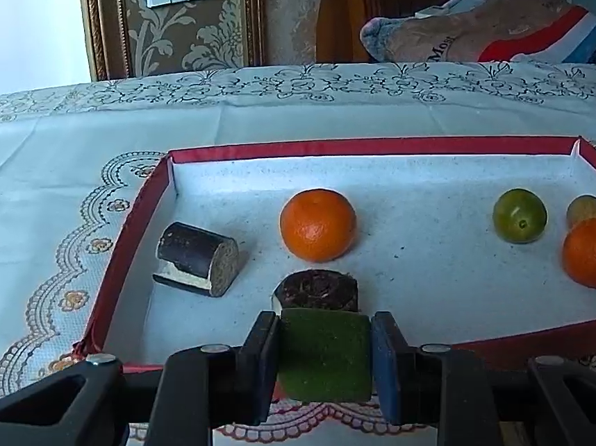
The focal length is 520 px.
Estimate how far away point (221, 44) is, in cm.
102.7
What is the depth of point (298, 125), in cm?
47.0
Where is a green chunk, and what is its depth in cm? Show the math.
Pixel: (324, 346)
Edges: (324, 401), (325, 310)
Span in pixels = sqrt((325 - 324)^2 + (401 - 310)^2) = 91 px
Physical span: about 2.5 cm
Distance = focal length * physical span / span in pixels = 520 * 2.5 / 91 = 14.3 cm
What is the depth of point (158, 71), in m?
0.931
